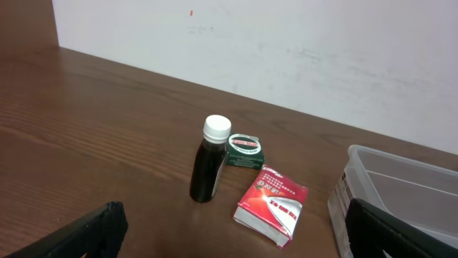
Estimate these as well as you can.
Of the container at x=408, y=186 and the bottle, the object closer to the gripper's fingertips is the bottle.
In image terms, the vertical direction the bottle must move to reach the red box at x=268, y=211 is down.
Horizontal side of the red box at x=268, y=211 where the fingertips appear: left
